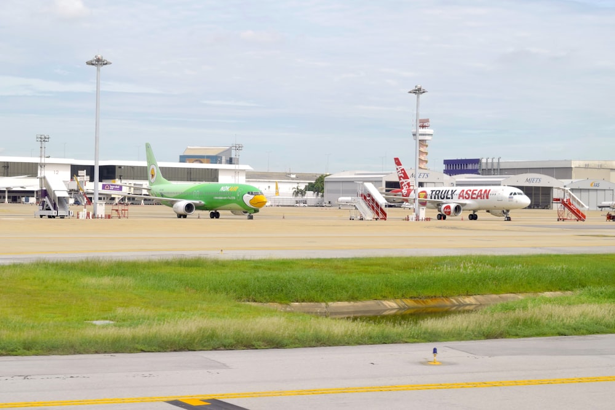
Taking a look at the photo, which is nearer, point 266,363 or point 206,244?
point 266,363

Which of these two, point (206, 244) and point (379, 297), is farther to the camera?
point (206, 244)

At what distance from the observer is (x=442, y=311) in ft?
91.1

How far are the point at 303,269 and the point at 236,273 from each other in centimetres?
320

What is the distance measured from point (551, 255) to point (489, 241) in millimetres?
10309

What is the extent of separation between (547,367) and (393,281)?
16372 millimetres

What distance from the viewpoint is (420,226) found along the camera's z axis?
70.9 m

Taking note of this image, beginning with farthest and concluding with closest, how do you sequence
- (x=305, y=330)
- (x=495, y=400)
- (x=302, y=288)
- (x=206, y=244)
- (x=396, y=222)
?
1. (x=396, y=222)
2. (x=206, y=244)
3. (x=302, y=288)
4. (x=305, y=330)
5. (x=495, y=400)

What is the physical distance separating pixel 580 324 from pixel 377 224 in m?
54.8

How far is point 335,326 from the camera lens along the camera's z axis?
18.1 metres

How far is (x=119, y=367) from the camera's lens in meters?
12.8

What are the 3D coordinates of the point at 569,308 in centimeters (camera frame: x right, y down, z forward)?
(766, 304, 2241)

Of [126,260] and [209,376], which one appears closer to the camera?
[209,376]

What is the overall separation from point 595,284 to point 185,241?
23135mm

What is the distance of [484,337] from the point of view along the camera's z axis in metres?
17.5

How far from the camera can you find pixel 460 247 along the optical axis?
4409cm

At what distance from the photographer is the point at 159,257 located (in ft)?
109

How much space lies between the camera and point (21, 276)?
24688mm

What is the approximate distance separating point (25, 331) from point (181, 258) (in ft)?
52.0

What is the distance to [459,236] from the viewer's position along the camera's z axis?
5484cm

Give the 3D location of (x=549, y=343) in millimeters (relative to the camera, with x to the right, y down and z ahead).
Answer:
(5185, 2978, 16391)

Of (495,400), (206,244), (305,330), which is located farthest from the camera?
(206,244)

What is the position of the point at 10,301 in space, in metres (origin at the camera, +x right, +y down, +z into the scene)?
(-7.96, 2.59, 20.52)
